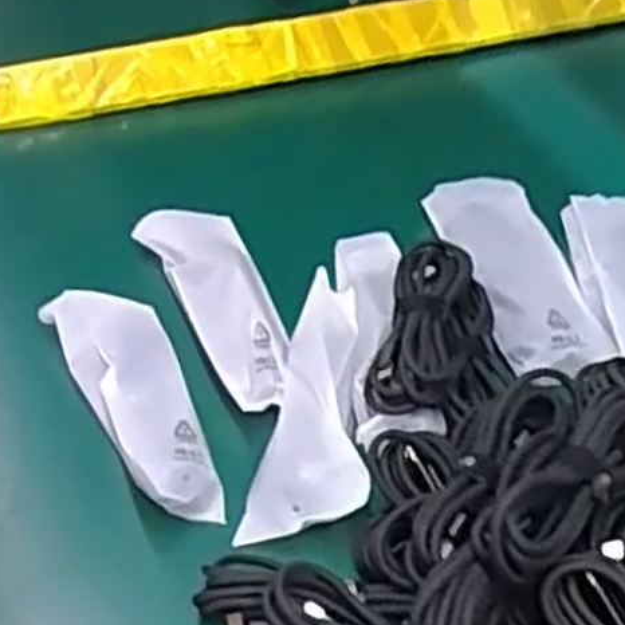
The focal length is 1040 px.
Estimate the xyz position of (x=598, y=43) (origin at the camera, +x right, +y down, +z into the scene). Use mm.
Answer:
(205, -195, 829)

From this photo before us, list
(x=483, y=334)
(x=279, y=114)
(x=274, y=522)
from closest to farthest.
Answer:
1. (x=274, y=522)
2. (x=483, y=334)
3. (x=279, y=114)

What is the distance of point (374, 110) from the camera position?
79.2cm

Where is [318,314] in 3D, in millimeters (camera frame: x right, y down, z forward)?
(2, 2, 538)

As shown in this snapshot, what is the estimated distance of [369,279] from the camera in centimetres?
56.8

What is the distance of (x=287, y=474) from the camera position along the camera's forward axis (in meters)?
0.471

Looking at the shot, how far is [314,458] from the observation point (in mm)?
473

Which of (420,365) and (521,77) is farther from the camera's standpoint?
(521,77)

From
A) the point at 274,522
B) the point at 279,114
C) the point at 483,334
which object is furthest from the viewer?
the point at 279,114

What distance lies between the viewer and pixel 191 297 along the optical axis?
21.97 inches

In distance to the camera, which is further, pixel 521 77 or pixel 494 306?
pixel 521 77

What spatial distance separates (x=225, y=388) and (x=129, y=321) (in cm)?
6.1

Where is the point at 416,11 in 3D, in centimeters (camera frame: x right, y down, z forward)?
(6.9, -20.9, 77.0)

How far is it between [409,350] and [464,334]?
0.050 m

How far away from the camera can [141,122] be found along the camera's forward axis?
0.734 m

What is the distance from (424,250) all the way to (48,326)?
203 millimetres

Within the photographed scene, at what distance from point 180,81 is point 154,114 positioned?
0.093 feet

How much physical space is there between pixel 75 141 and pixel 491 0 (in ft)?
1.027

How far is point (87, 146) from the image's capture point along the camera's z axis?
733 mm

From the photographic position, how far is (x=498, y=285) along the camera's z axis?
23.03 inches

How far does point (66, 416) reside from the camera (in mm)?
517

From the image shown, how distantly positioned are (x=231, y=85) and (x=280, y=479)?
35.4cm

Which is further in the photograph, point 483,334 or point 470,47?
point 470,47
